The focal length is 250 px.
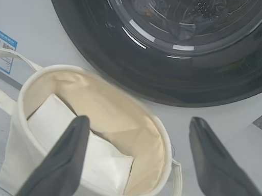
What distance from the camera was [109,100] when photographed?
1.891 ft

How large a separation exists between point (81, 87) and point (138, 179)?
23.5 centimetres

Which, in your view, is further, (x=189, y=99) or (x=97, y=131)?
(x=97, y=131)

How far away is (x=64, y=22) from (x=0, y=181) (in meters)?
0.318

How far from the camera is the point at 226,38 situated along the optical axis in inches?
18.05

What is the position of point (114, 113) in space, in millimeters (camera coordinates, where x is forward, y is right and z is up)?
(589, -38, -37)

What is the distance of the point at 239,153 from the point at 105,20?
81.5 centimetres

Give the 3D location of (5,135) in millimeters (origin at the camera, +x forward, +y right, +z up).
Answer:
(584, -283, -86)

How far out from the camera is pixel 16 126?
1.253ft

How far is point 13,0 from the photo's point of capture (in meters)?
0.533

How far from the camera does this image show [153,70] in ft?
1.613

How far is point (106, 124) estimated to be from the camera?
60.6 centimetres

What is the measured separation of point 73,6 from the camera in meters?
0.458

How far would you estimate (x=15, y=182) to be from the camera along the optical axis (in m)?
0.446

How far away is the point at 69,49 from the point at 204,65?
295 mm

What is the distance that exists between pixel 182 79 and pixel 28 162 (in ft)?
0.995

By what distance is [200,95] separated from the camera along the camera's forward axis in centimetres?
47.5

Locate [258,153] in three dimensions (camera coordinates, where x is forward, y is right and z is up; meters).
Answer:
(1.084, 0.571, -0.249)

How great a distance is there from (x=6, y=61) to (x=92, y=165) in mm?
336
